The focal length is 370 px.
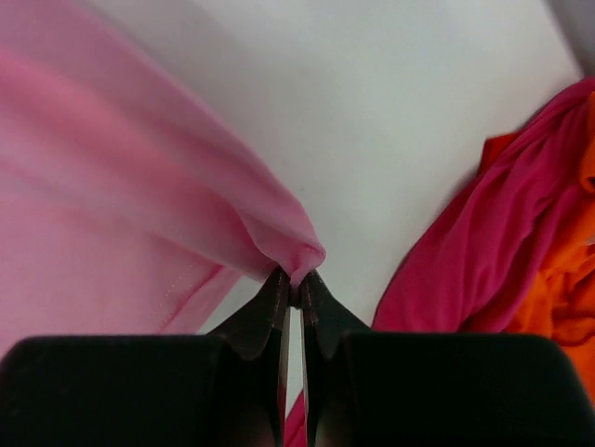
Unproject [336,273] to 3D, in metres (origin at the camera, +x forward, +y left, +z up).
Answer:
(0.212, -0.024, -0.030)

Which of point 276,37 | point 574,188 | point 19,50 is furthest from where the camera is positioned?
point 574,188

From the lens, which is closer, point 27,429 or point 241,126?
point 27,429

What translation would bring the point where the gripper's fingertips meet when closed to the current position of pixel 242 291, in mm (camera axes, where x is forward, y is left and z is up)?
(24, 25, -12)

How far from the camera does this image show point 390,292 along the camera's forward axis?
0.235 m

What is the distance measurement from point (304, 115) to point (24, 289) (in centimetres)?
12.7

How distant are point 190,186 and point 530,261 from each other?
200mm

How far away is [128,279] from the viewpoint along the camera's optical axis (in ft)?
0.468

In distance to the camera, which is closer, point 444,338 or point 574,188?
point 444,338

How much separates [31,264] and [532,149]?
25.8cm

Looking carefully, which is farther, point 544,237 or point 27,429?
point 544,237

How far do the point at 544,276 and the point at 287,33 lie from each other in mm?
241

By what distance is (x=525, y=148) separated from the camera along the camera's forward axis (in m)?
0.223

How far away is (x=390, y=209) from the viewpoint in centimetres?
21.1

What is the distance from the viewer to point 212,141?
13.9 centimetres

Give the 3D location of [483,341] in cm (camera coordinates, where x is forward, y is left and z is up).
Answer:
(3.3, -1.7, -1.1)

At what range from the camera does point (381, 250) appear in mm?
222

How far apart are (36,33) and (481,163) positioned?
0.232 m

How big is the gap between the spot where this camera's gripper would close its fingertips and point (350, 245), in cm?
6.7

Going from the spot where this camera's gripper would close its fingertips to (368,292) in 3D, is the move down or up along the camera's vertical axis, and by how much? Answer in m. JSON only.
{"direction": "down", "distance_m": 0.024}

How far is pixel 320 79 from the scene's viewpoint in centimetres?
15.8

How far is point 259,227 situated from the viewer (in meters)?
0.147

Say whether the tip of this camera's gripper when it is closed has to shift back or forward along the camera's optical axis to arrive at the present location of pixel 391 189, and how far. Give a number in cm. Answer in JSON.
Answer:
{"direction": "forward", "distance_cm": 5.6}

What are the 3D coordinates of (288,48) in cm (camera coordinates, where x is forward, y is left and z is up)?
(14.6, 0.2, 6.9)

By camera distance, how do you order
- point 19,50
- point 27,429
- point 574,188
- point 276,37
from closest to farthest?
1. point 27,429
2. point 19,50
3. point 276,37
4. point 574,188

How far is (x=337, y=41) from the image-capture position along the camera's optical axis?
0.506ft

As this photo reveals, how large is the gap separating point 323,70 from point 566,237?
7.20 inches
